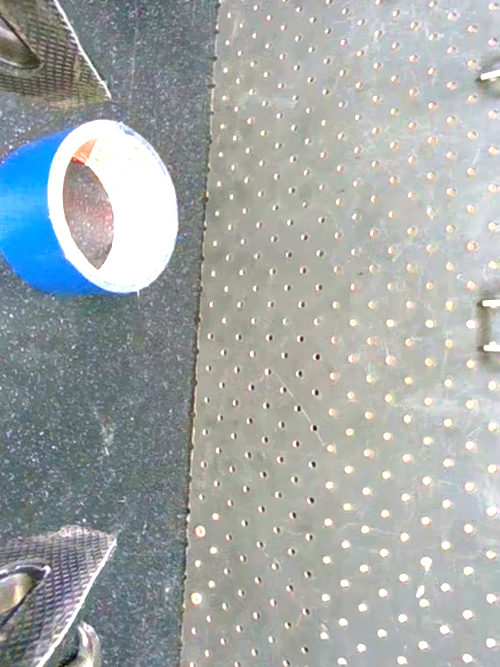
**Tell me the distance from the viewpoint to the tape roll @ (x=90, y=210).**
26 cm

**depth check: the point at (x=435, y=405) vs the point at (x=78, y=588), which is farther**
The point at (x=435, y=405)

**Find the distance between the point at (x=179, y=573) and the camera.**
33 cm

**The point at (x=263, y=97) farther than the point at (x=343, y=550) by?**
7 cm

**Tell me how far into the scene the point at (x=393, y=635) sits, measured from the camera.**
27 cm

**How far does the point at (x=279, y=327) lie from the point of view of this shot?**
32 cm

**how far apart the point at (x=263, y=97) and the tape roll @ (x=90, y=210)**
18 cm

